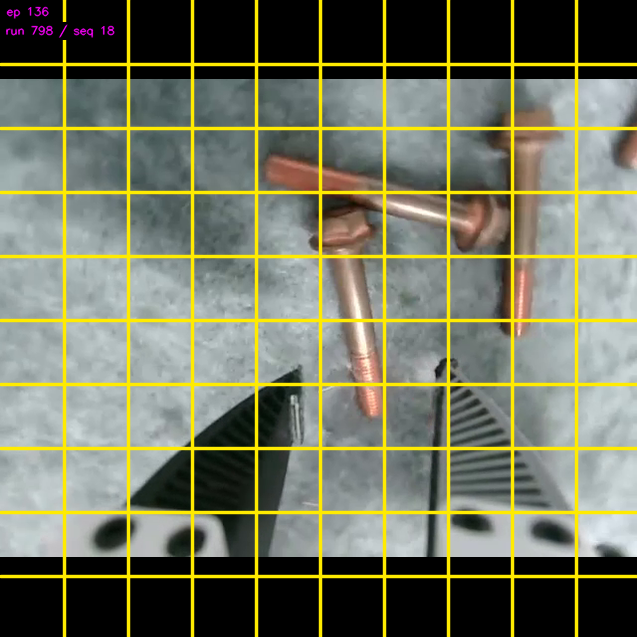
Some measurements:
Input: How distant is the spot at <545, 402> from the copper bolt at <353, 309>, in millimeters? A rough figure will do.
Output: 96mm
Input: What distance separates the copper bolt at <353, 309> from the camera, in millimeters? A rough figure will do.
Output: 142mm
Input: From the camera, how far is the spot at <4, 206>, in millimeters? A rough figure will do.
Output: 120mm
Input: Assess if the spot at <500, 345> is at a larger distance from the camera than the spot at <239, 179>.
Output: yes
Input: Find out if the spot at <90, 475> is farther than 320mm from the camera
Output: no
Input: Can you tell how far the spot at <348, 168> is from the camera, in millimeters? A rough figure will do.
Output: 137mm
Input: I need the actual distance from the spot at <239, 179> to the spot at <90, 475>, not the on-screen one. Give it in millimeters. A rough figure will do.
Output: 109mm
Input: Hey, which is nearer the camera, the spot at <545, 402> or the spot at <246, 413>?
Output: the spot at <246, 413>
